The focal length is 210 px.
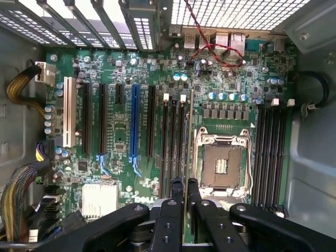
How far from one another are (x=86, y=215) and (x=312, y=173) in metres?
0.28

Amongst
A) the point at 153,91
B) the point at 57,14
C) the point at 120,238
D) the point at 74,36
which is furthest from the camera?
the point at 153,91

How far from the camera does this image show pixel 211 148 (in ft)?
0.89

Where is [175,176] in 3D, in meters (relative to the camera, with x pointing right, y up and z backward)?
(0.011, -0.063, -0.271)

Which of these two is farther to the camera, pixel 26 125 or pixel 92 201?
pixel 92 201

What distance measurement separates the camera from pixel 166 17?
207mm

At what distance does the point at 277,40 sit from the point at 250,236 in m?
0.23

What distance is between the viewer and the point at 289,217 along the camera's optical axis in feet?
0.88

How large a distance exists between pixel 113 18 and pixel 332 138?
0.791 ft

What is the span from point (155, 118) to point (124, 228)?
0.607ft

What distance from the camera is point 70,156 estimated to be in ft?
0.88

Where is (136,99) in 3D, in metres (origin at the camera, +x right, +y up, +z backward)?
(-0.039, 0.036, -0.256)

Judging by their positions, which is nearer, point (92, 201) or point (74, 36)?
point (74, 36)

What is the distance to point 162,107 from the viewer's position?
0.876 feet

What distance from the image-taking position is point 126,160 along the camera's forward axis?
0.27 metres

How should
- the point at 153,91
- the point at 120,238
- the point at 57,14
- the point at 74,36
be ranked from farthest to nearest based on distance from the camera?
1. the point at 153,91
2. the point at 74,36
3. the point at 57,14
4. the point at 120,238

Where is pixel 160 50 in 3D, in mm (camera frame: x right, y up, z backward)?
(-10, 98, -257)

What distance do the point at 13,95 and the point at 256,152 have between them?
0.927 ft

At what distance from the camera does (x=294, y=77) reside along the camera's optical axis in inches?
10.27

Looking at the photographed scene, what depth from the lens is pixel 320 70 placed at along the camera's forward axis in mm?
225

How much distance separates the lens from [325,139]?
0.718 ft

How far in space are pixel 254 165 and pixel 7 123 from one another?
29.2 cm

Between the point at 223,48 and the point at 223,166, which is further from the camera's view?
the point at 223,166
